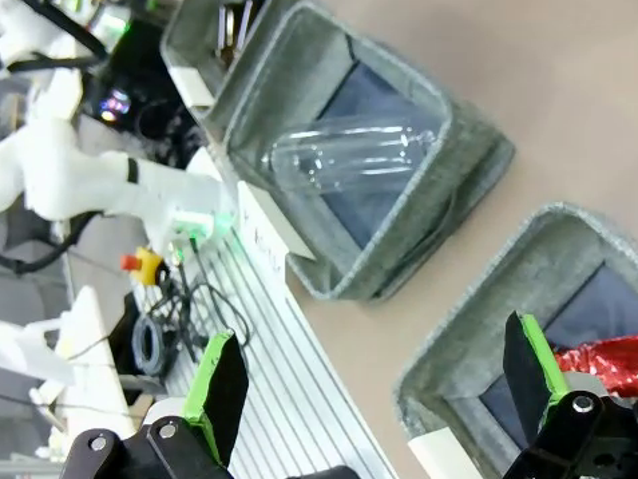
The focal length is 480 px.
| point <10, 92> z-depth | 4463 mm. |
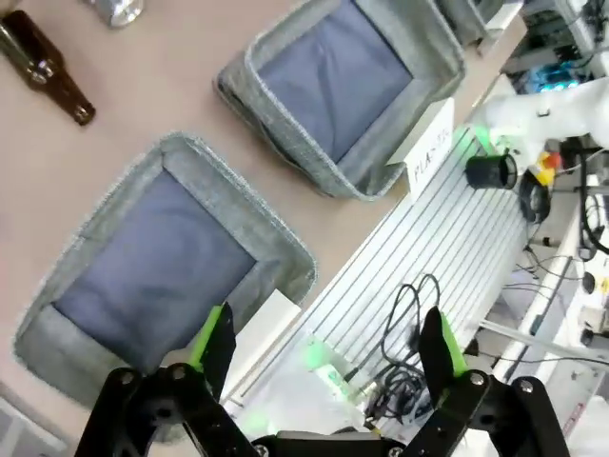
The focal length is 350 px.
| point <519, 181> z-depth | 847 mm. |
